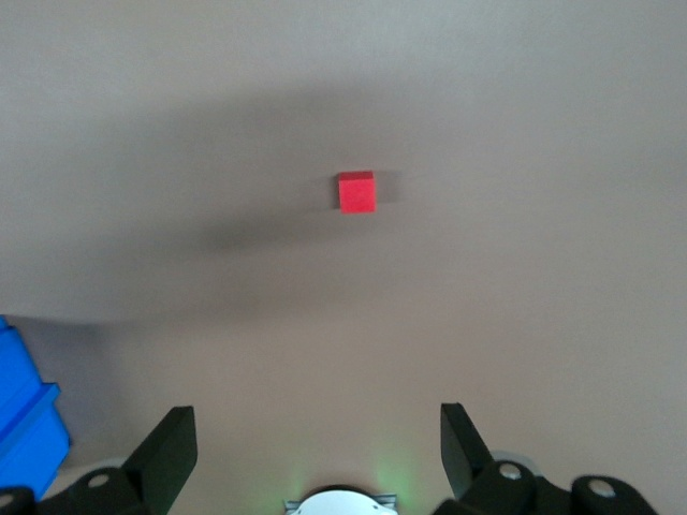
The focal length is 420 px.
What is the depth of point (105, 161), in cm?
44.5
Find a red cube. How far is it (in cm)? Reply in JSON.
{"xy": [356, 195], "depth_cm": 42.9}
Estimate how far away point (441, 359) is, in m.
0.553
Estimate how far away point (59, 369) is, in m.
0.572
